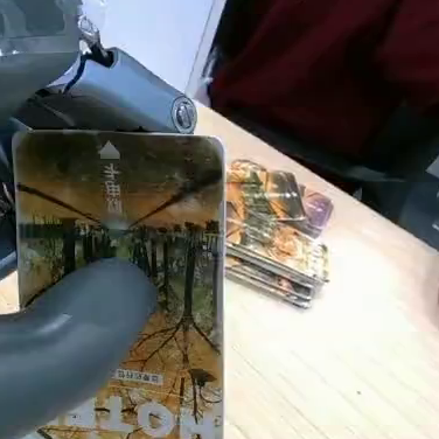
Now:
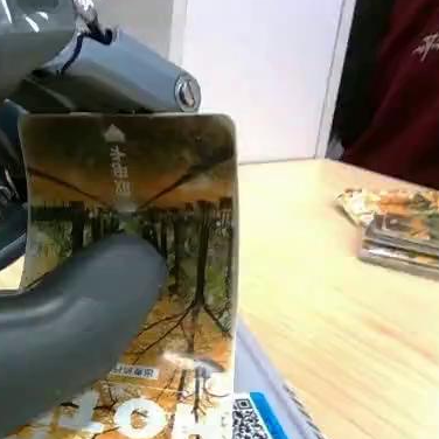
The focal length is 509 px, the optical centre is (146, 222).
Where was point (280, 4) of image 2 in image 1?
out of view
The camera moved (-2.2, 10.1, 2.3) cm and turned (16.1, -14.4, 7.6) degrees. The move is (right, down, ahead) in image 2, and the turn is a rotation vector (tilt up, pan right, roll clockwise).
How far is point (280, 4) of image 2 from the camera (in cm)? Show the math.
In image 1: out of view, so can't triangulate
Depth by eye ≈ 41.9 cm
